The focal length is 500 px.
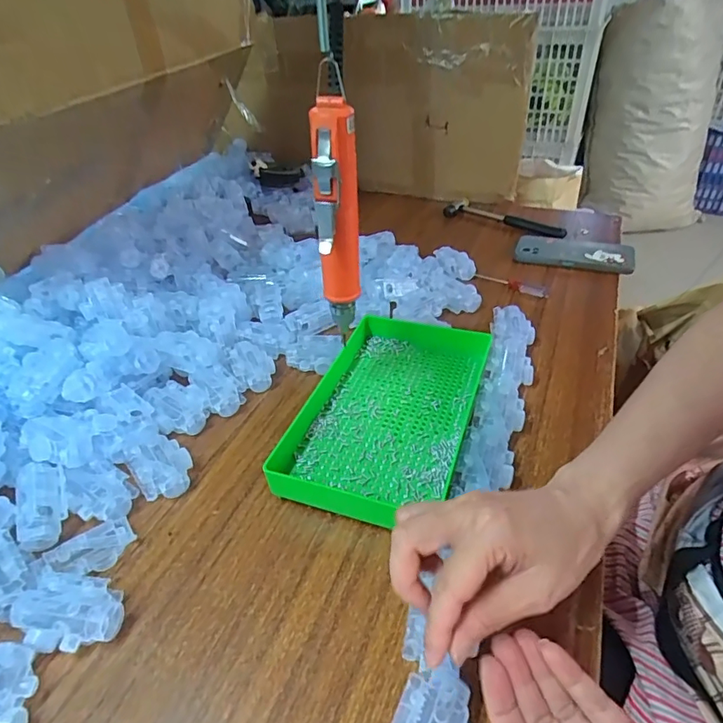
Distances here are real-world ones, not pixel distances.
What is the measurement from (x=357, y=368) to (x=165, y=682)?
31.8 cm

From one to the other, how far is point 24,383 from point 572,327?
1.879 feet

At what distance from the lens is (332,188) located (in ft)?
1.231

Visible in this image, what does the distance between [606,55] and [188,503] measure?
2522 mm

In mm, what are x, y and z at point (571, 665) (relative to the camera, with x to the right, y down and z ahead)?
(114, 165, 273)

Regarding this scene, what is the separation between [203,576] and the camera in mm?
370

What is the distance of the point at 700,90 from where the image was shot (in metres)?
1.969

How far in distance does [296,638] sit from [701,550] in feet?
1.063

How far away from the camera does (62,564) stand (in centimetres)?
37.4

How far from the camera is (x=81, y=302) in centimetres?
51.5

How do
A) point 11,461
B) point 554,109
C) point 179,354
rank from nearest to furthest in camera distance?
point 11,461 < point 179,354 < point 554,109

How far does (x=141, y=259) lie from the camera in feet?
2.027

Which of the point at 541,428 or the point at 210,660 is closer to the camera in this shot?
the point at 210,660

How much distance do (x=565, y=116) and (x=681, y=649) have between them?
229.9 cm

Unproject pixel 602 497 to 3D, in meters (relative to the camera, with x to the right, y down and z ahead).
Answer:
(0.143, 0.081, 0.297)

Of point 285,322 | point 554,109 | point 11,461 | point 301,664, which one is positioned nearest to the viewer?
point 301,664

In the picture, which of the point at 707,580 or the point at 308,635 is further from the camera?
the point at 707,580

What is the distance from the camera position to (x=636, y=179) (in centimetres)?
215.0

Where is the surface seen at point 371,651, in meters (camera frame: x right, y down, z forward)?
(0.006, 0.188, 0.326)

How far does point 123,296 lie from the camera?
516mm

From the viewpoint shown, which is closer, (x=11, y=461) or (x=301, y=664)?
(x=301, y=664)

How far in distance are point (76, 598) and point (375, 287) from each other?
440mm

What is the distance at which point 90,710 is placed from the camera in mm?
306
